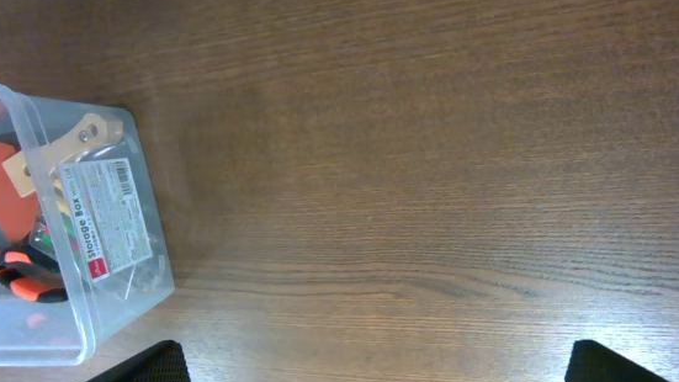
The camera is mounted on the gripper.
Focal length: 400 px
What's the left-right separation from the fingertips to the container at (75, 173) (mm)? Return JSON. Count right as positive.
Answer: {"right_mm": -199}
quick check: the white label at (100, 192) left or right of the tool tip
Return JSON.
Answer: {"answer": "left"}
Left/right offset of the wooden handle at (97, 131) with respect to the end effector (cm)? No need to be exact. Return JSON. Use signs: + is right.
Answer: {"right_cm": -20}
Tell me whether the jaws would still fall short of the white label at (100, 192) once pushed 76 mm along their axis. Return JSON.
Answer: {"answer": true}
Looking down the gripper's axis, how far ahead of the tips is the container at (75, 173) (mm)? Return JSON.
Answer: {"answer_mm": 178}
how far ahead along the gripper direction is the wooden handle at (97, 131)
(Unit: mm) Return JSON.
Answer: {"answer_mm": 215}
